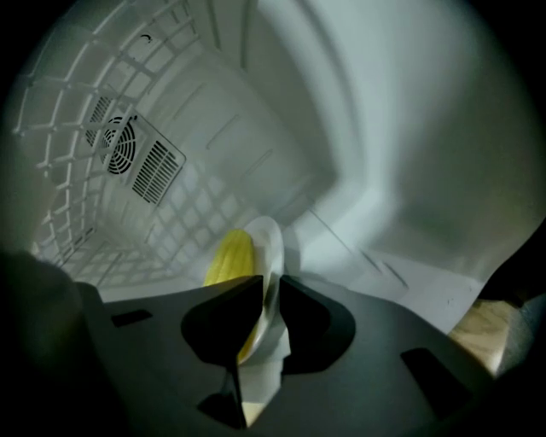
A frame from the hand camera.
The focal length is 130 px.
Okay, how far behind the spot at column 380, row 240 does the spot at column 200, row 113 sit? Around 1.5 inches, I think.
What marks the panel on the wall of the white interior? It has rows of dark slots and a round vent pattern made of curved slits.
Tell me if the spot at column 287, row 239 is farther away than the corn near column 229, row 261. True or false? true
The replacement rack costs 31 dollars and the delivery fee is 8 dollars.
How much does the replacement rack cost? The replacement rack costs 31 dollars.
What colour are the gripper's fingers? Black
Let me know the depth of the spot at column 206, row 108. The spot at column 206, row 108 sits about 4.5 inches away.
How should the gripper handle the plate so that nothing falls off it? Hold it firmly by the rim and keep it as level as possible.
